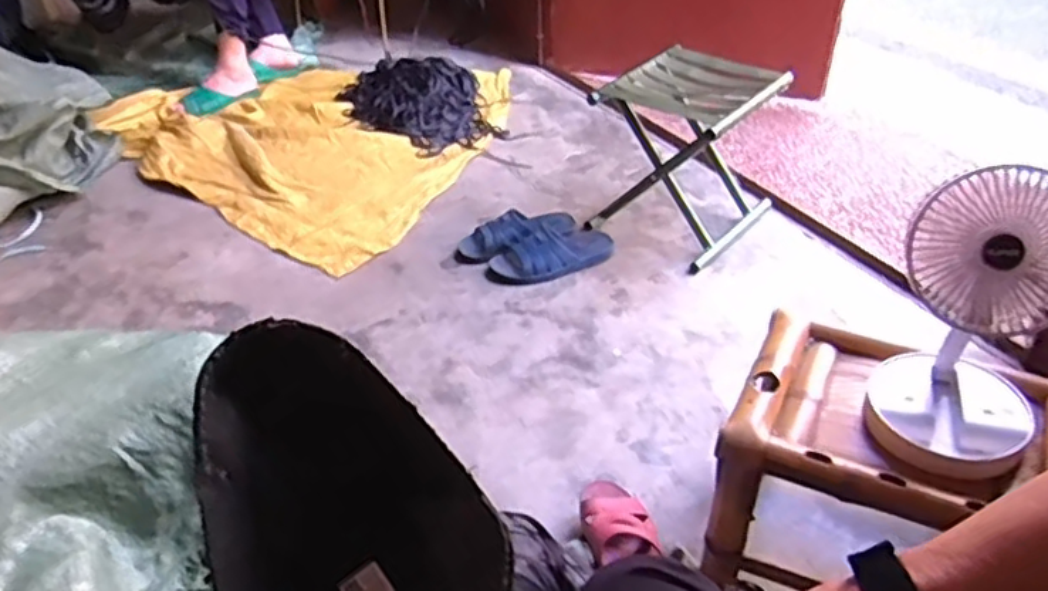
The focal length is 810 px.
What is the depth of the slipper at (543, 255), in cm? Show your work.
Opposite edges: (487, 273), (609, 236)
True span across the line of sight ≈ 24.4 cm
Apparent span = √((609 - 487)² + (273 - 236)²) = 127 px
Distance from the camera = focal length · true span / apparent span = 810 · 24.4 / 127 = 155.6 cm
